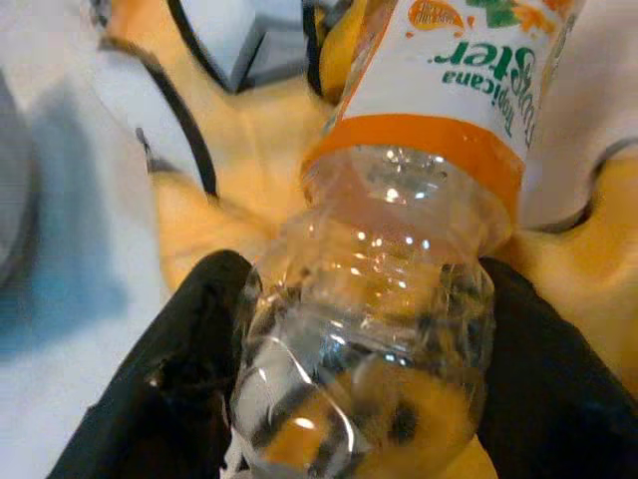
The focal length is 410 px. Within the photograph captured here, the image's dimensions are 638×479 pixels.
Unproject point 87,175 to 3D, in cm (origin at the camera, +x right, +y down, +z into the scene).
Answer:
(-15.6, -4.2, 27.4)

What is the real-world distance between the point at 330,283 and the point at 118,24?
0.626ft

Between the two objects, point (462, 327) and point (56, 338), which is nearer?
point (462, 327)

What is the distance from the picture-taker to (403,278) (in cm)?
7.1

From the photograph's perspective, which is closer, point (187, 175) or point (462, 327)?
point (462, 327)

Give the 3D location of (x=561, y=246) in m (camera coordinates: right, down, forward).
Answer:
(0.060, 0.002, 0.100)

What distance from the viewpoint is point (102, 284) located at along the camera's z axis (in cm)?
21.6

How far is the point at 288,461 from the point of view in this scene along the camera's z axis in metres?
0.065

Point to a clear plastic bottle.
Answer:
(398, 270)

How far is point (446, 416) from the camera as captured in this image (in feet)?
0.223

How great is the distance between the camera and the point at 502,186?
0.281 ft

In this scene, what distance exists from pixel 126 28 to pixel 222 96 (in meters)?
0.065

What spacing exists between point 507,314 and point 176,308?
59 mm

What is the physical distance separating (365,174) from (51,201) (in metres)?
0.265

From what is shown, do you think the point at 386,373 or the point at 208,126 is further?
the point at 208,126

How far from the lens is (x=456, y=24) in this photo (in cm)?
9.0

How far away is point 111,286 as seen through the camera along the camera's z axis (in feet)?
0.698

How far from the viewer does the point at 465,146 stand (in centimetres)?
8.0
